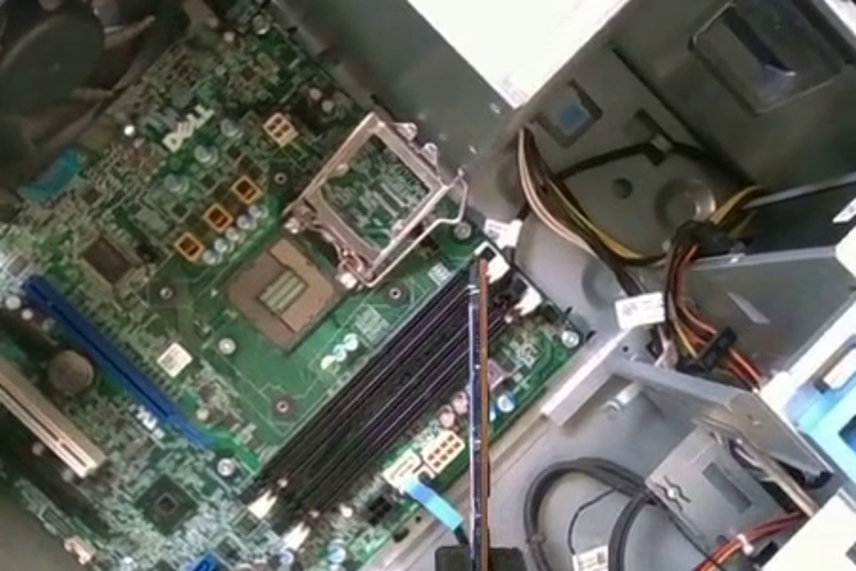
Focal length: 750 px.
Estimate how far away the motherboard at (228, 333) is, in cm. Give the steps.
True size ≈ 24.7 cm
Edge pixels: (40, 521), (418, 145)
Size in the image = √((418 - 40)² + (521 - 145)²) = 533 px
Distance = focal length × true size / size in the image = 750 × 24.7 / 533 = 34.8 cm
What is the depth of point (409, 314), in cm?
34.9
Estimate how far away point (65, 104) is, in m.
0.271
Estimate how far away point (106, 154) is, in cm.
34.1
